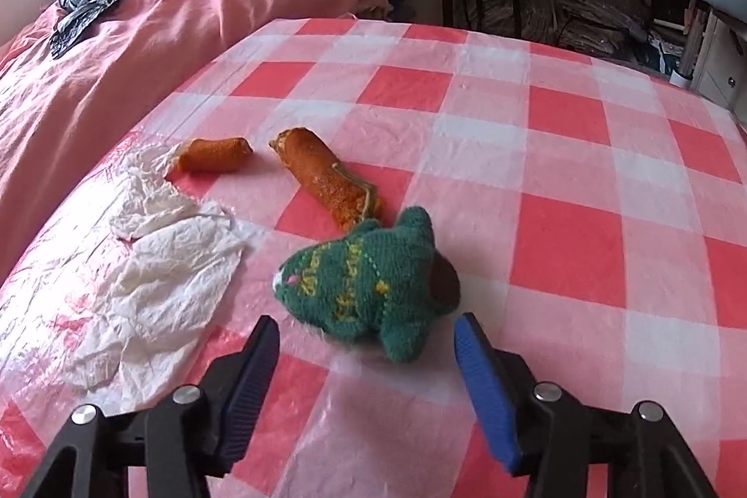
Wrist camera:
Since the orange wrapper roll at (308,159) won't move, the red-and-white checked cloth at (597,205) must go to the left in the image to meet it.
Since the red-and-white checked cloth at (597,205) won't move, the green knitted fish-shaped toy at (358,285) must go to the right in the image to meet it.
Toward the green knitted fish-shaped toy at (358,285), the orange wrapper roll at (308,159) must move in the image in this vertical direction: down.
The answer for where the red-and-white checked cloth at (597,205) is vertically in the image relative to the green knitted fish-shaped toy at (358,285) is up.
